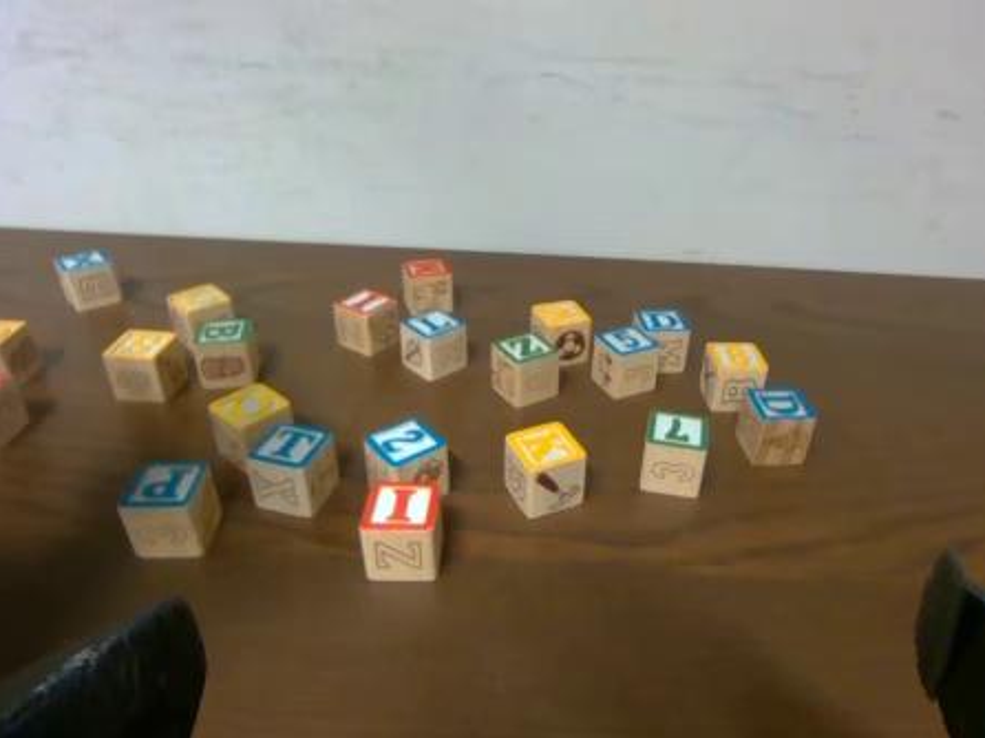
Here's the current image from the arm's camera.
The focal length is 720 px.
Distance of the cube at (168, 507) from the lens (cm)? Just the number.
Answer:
29.3
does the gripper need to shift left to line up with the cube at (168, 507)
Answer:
Yes
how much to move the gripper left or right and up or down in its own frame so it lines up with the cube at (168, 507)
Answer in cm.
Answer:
left: 15.8 / down: 9.3
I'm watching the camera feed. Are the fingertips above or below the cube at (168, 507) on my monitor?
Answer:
Below
